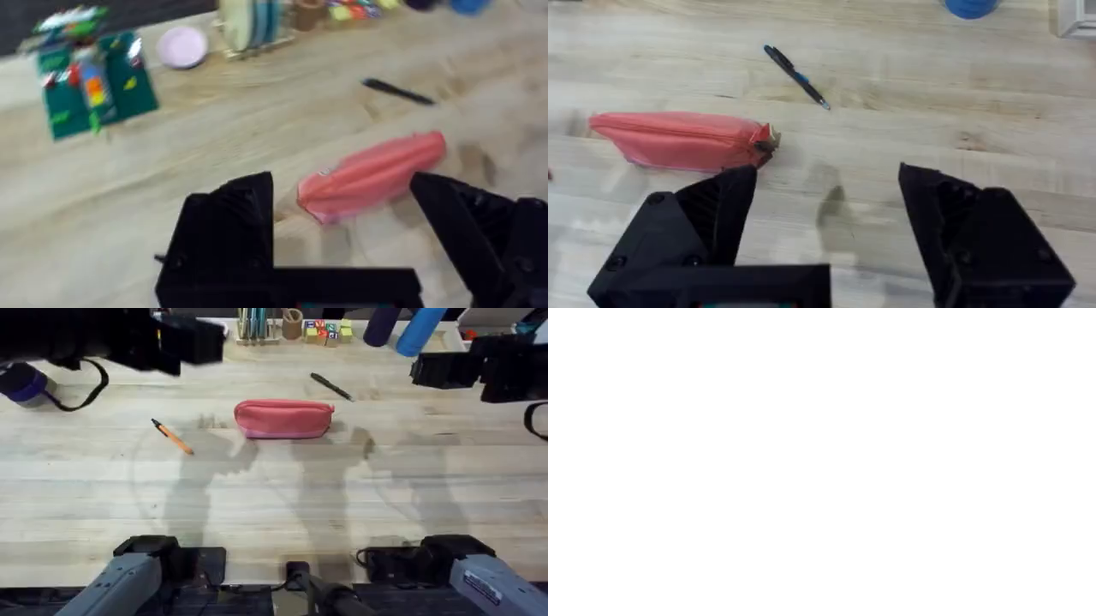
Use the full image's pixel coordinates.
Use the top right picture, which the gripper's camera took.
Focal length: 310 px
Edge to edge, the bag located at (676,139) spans 8.4 cm.
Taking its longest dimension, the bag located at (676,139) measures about 21.0 cm.
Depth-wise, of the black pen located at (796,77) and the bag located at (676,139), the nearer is the bag.
